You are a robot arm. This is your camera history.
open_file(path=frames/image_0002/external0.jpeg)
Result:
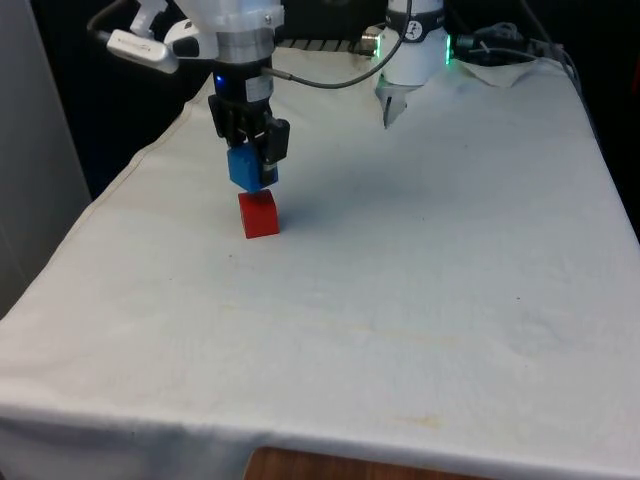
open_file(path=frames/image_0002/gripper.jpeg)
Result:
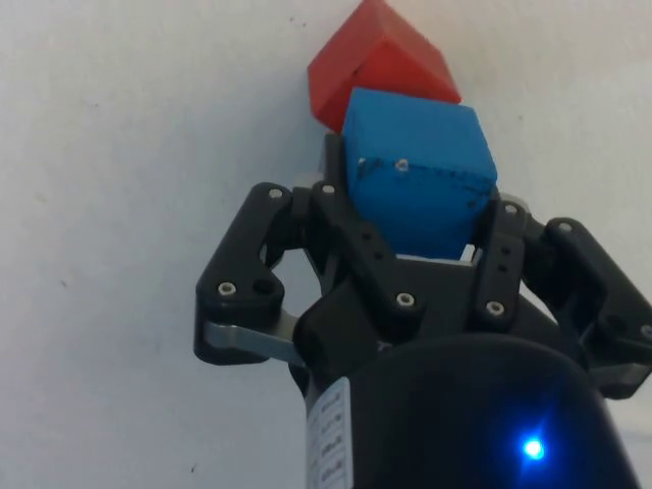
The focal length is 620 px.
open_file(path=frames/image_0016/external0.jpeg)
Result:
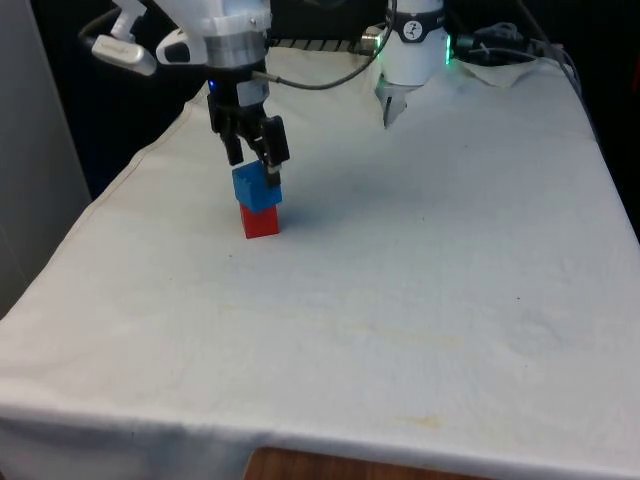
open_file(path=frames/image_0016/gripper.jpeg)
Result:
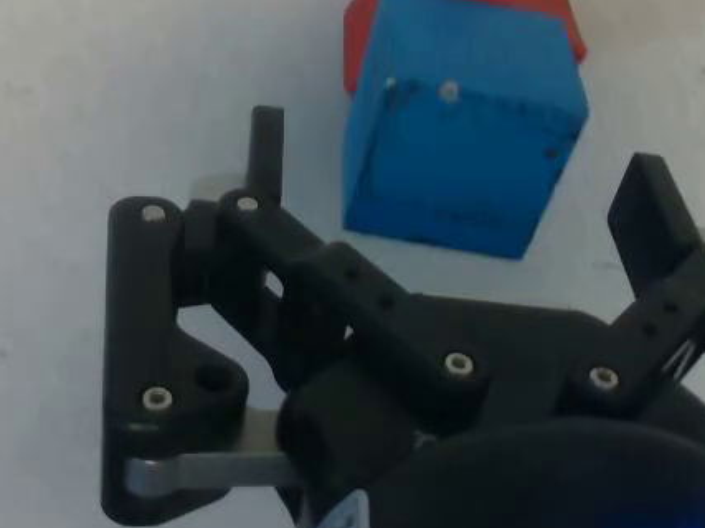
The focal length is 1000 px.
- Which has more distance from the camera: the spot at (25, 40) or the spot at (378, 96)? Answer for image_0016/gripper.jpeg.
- The spot at (25, 40) is more distant.
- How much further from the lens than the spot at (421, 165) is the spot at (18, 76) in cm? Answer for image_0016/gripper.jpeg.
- 9.8 centimetres farther.
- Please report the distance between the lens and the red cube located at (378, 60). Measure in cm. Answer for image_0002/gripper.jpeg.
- Somewhere near 26.4 centimetres.
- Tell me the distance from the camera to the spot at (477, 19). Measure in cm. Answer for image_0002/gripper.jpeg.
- It's roughly 30.8 centimetres from the lens.
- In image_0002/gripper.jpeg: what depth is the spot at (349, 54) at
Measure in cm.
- I'd estimate 27.8 centimetres.
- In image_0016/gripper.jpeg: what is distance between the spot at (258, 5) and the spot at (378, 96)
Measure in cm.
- I'd say 10.7 centimetres.
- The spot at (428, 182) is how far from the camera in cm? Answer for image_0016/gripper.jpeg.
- Its depth is about 24.9 centimetres.
